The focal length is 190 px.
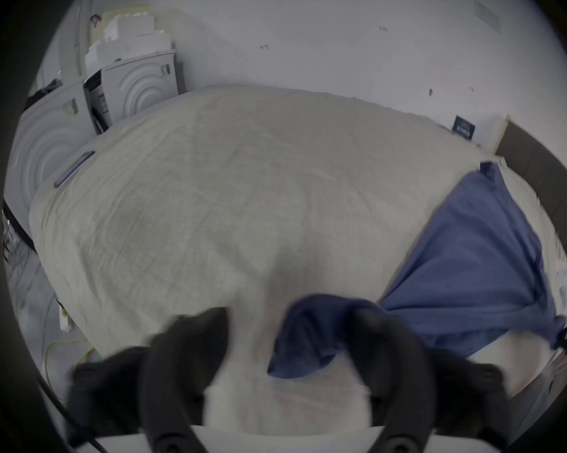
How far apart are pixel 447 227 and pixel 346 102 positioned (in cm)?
67.1

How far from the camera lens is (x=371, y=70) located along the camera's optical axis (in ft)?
2.313

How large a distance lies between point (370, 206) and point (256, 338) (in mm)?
193

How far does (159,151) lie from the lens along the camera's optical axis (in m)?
0.300

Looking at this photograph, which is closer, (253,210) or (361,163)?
(253,210)

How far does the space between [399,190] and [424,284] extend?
0.150 metres

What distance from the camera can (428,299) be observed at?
0.474ft

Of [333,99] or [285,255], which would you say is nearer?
[285,255]

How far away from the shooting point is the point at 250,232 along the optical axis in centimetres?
18.5

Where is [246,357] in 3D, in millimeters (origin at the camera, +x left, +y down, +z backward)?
(27, 96, -113)

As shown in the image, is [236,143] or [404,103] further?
[404,103]

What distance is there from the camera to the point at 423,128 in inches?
21.33

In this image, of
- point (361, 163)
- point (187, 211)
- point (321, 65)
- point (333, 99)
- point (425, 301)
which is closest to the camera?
point (425, 301)

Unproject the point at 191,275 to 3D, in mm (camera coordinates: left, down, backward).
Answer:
(83, 44, -152)

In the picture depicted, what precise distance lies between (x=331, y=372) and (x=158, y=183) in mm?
308

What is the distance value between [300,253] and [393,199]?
160mm

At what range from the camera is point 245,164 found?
0.263m

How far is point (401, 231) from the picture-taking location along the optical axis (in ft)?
0.636

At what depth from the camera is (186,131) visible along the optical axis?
14.14 inches

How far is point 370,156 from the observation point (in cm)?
30.0

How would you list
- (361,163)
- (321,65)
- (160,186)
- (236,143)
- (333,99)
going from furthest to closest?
(321,65) → (333,99) → (236,143) → (361,163) → (160,186)

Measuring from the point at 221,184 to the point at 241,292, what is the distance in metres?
0.147

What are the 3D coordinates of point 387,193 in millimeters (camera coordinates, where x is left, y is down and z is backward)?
(-147, -47, -236)
